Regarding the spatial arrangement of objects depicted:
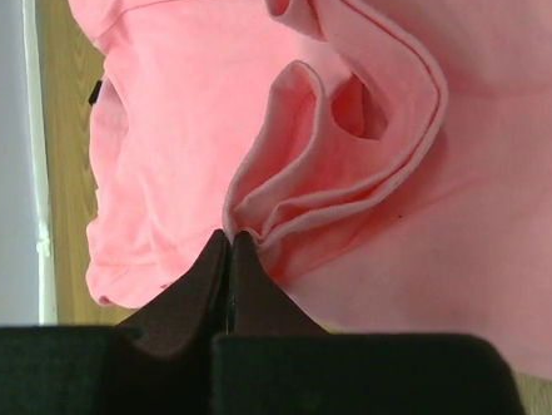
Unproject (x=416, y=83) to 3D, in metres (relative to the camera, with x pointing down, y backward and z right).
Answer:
(-0.039, -0.154, 0.044)

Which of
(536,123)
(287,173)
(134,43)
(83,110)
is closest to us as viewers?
(287,173)

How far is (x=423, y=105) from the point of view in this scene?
15.3 centimetres

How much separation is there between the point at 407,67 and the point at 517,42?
0.053m

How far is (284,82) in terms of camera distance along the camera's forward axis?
0.490ft

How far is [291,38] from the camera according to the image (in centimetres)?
23.5

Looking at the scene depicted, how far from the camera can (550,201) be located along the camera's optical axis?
0.177 meters

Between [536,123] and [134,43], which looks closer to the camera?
[536,123]

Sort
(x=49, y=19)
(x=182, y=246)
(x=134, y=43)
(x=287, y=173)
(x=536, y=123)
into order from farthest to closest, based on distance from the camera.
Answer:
1. (x=49, y=19)
2. (x=134, y=43)
3. (x=182, y=246)
4. (x=536, y=123)
5. (x=287, y=173)

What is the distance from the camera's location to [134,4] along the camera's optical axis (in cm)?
29.7

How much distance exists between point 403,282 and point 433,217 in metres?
0.027

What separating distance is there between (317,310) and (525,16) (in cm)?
12.9

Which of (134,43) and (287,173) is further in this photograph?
(134,43)

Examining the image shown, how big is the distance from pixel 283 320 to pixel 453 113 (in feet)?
0.428

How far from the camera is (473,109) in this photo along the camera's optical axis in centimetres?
18.2

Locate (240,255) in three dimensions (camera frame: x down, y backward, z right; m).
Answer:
(0.011, -0.119, -0.009)

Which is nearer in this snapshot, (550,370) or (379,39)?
(379,39)

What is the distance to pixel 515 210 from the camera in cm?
18.1

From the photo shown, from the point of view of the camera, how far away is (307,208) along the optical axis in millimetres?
148

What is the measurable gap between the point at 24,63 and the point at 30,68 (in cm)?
1.2

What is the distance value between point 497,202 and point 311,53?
103 mm

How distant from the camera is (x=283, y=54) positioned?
0.792 ft

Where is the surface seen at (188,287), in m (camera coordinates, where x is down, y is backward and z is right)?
(0.016, -0.098, -0.018)
